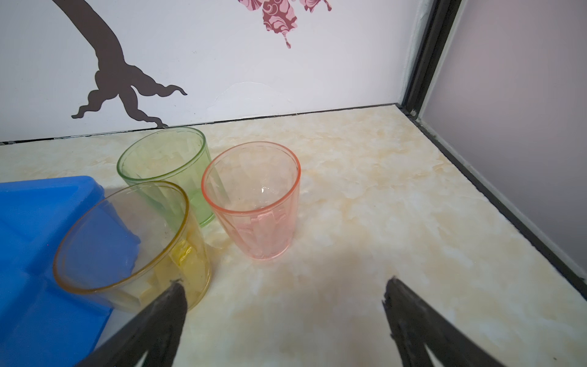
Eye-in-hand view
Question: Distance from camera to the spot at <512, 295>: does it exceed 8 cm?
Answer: Yes

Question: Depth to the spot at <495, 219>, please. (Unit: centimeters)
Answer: About 22.6 cm

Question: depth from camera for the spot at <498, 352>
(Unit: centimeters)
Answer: About 15.2 cm

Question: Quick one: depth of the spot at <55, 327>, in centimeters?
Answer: About 13.9 cm

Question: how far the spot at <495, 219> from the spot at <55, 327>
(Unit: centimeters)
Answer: About 40.1 cm

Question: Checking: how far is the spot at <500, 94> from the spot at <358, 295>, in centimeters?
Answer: About 34.0 cm

